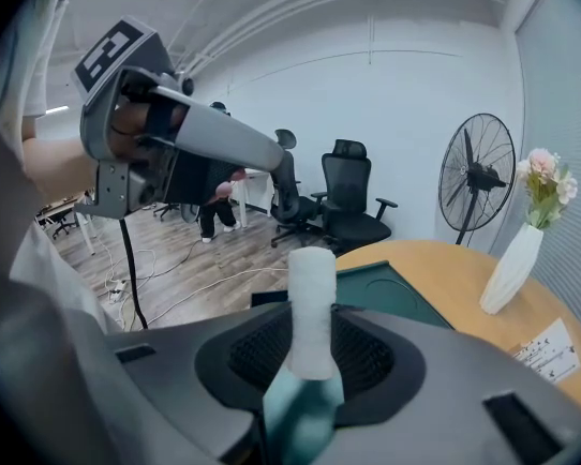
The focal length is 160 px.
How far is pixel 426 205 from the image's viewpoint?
121.0 centimetres

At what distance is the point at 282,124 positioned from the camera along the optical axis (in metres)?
1.909

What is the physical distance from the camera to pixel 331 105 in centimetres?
143.5

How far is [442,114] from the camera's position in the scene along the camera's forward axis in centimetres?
82.3

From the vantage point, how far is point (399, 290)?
0.209 meters

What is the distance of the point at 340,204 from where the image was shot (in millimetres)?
1486

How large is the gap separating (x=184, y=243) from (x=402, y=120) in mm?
2702

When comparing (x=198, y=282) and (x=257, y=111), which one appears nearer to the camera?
(x=198, y=282)

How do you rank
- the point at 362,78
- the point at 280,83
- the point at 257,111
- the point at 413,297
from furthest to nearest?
the point at 257,111 > the point at 280,83 > the point at 362,78 > the point at 413,297

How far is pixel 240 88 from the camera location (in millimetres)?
2127

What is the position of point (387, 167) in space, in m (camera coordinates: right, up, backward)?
(0.939, 0.634, -1.336)

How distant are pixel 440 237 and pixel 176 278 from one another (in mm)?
2535

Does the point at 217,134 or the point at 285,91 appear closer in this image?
the point at 217,134

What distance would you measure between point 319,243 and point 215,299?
1.233 meters

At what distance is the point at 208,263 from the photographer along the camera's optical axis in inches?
61.34

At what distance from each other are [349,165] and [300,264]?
5.086ft

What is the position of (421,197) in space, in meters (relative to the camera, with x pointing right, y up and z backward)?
(1.234, 0.321, -1.216)

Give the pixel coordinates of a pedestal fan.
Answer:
(479, 184)
